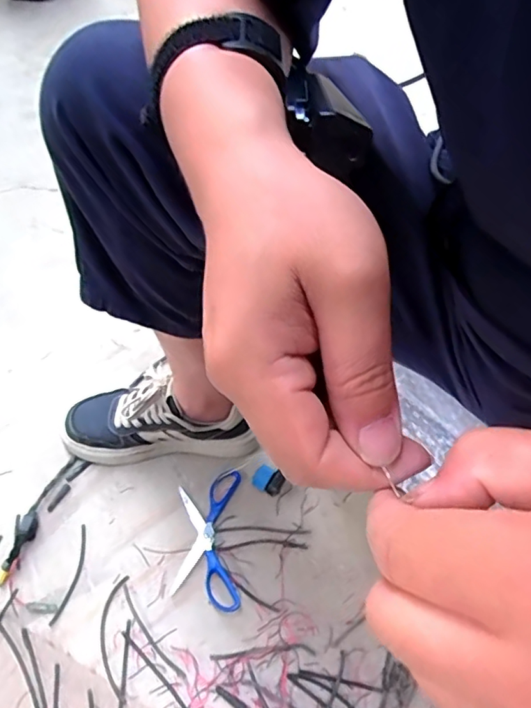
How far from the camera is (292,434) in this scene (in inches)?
6.24

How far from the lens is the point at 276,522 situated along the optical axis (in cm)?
66.3

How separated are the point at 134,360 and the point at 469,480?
710 millimetres

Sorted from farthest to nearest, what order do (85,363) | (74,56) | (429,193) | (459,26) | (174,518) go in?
(85,363) → (174,518) → (429,193) → (74,56) → (459,26)

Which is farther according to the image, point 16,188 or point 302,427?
point 16,188

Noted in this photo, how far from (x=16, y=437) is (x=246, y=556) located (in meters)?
0.373

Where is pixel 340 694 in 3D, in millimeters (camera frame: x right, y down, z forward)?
(81, 370, 555)

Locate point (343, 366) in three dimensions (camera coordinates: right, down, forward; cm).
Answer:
(2.5, 0.4, 16.1)

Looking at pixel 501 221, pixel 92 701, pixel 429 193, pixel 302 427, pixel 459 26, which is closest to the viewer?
pixel 302 427

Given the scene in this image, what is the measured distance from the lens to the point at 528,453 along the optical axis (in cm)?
14.0

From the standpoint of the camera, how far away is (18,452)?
71.9 cm

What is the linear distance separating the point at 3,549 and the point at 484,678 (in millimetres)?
675

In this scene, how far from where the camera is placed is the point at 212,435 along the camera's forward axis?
660 mm

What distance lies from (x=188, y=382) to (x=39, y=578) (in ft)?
0.995

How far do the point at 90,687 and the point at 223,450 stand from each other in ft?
0.997

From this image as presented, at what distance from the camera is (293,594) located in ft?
2.012

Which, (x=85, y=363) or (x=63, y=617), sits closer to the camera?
(x=63, y=617)

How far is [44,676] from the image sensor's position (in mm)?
563

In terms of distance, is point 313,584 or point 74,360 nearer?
point 313,584

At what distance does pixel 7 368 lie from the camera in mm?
800

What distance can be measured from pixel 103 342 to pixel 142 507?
0.926ft

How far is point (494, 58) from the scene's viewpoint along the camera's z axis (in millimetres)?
220

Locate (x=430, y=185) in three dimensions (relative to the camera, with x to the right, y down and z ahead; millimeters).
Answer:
(123, -126, 382)
